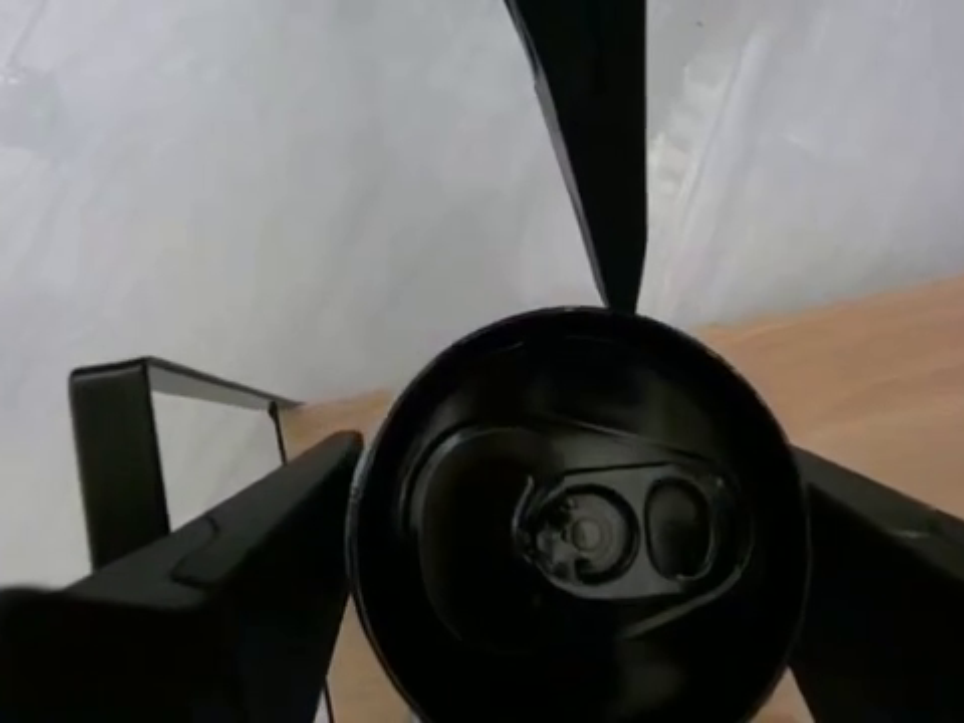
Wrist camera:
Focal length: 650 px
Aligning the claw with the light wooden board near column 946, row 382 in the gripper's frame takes 17.1 cm to the right and 4.0 cm down.
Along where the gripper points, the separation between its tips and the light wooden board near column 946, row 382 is 13.9 cm.
